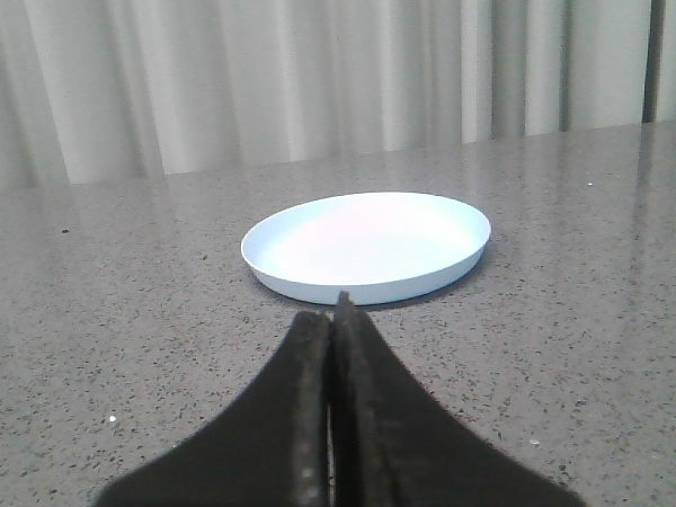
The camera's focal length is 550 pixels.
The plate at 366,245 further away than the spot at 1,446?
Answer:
yes
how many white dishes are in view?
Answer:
There is one white dish.
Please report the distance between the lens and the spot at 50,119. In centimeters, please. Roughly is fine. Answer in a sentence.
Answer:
The distance from the camera to the spot at 50,119 is 72 cm.
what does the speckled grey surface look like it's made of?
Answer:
Speckled stone, like granite
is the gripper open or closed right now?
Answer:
The gripper looks closed.
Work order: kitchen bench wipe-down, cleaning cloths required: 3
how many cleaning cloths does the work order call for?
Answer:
It calls for 3 cleaning cloths.
